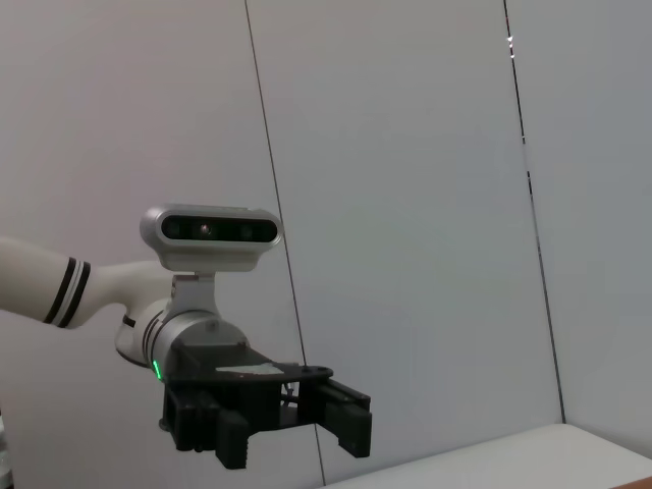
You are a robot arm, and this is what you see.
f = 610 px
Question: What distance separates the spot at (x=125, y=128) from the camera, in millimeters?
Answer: roughly 840 mm

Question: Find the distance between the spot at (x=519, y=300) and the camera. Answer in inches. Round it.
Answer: roughly 40 in

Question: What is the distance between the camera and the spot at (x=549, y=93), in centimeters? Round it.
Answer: roughly 93 cm

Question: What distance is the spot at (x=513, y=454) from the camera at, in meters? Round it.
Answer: roughly 0.94 m

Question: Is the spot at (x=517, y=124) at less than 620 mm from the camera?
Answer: no

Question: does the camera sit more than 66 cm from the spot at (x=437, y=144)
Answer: yes

